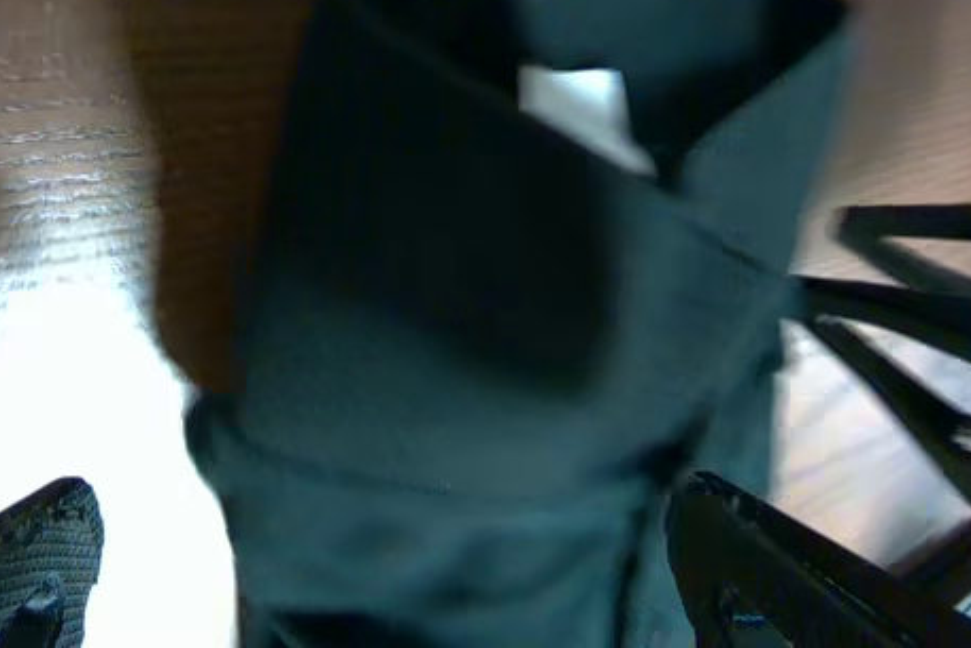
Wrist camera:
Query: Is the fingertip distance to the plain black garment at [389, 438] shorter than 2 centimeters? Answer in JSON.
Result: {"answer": false}
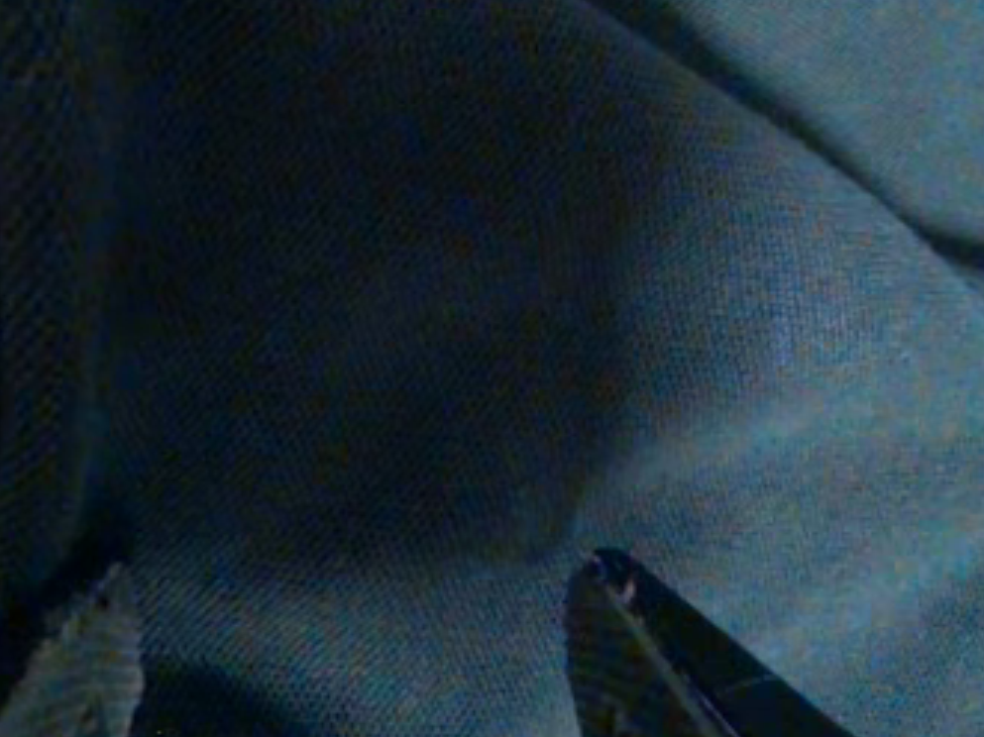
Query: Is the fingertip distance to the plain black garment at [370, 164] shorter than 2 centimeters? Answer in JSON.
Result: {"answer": false}
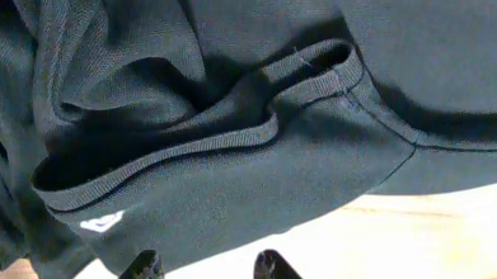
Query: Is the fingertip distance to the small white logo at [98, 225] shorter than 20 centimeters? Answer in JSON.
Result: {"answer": true}
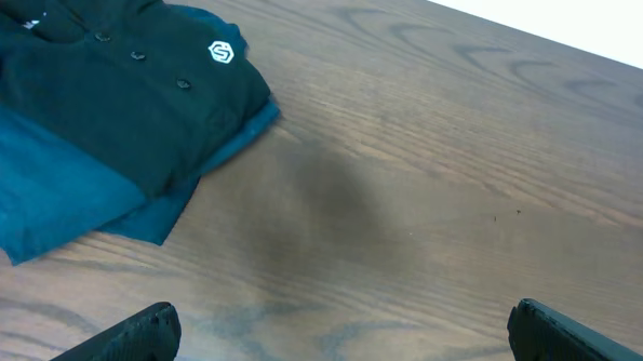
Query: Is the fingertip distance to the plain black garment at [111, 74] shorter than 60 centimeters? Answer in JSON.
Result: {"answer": true}
